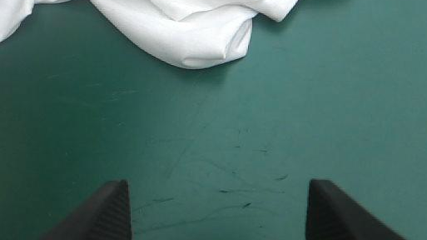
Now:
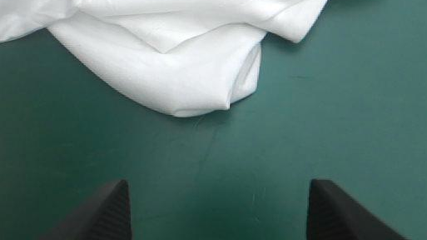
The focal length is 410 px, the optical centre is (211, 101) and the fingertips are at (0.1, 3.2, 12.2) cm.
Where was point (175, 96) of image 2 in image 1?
[185, 47]
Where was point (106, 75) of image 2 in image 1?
[130, 33]
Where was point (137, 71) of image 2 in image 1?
[156, 30]
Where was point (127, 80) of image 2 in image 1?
[147, 37]
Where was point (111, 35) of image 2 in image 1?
[138, 5]
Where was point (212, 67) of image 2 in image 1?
[214, 30]
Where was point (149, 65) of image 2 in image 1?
[165, 26]
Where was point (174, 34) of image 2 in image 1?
[186, 7]
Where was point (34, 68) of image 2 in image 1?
[75, 25]
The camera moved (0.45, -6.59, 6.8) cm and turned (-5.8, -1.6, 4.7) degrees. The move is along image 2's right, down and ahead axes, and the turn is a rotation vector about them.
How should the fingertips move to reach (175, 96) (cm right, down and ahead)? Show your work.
Same point in image 1: (185, 47)
Lens distortion: small
With the camera's turn undone = (185, 47) rotated by (5.8, 1.6, -4.7) degrees = (190, 6)
Parallax in y = 6 − 96 = -90 px
Pixels from centre = 6 − 101 = -95 px
Depth = (focal length × move down − pixels from centre × move ahead) ÷ parallax = (410 × (-6.59) − (-95) × 6.8) ÷ (-90) = (-2701.9 − (-646)) ÷ (-90) = -2055.9 ÷ (-90) = 22.8 cm
Right of the camera = (x − centre x) × depth ÷ focal length = (175 − 211) × 22.8 ÷ 410 = -2.0 cm
Down from the camera = (y − centre y) × depth ÷ focal length = (96 − 101) × 22.8 ÷ 410 = -0.3 cm
Offset = (right, down, depth) − fingertips = (-2.0, -0.3, 22.8) − (0.1, 3.2, 12.2) = (-2.1, -3.5, 10.6) cm
Would the fingertips close on that exact spot? no
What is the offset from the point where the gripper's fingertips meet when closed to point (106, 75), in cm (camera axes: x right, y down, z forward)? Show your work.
Same point in image 1: (130, 33)
Lens distortion: small
With the camera's turn undone = (130, 33) rotated by (5.8, 1.6, -4.7) degrees = (133, -3)
Parallax in y = -3 − 75 = -78 px
Pixels from centre = -3 − 101 = -104 px
Depth = (focal length × move down − pixels from centre × move ahead) ÷ parallax = (410 × (-6.59) − (-104) × 6.8) ÷ (-78) = (-2701.9 − (-707.2)) ÷ (-78) = -1994.7 ÷ (-78) = 25.6 cm
Right of the camera = (x − centre x) × depth ÷ focal length = (106 − 211) × 25.6 ÷ 410 = -6.6 cm
Down from the camera = (y − centre y) × depth ÷ focal length = (75 − 101) × 25.6 ÷ 410 = -1.6 cm
Offset = (right, down, depth) − fingertips = (-6.6, -1.6, 25.6) − (0.1, 3.2, 12.2) = (-6.7, -4.8, 13.4) cm
Would the fingertips close on that exact spot? no
